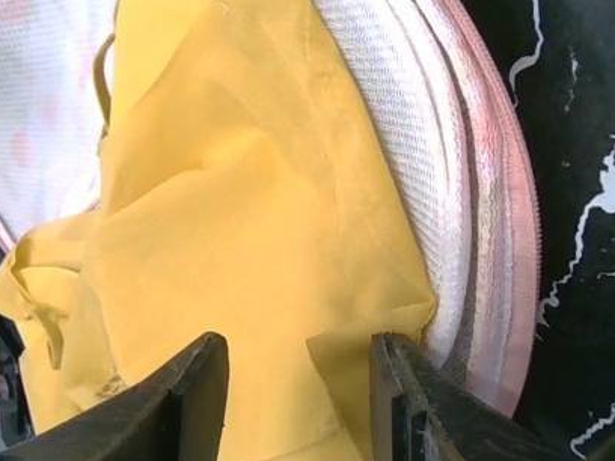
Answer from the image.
- I want the one farther from the camera, the bra seen at (250, 202) or the spot at (367, 274).
= bra seen at (250, 202)
- For this photo, is the spot at (550, 315) or the spot at (480, 442) closer to the camera?
= spot at (480, 442)
- Tell me the distance from the viewpoint to the spot at (79, 107). (in centimetres) Digits only.
= 33.7
- how far is the spot at (165, 348) from the bra seen at (250, 202) in real life
(in centimetres) Digits only.
= 5.8
- What distance separates the spot at (165, 348) from the camera in centimetres? Digits only.
= 21.0
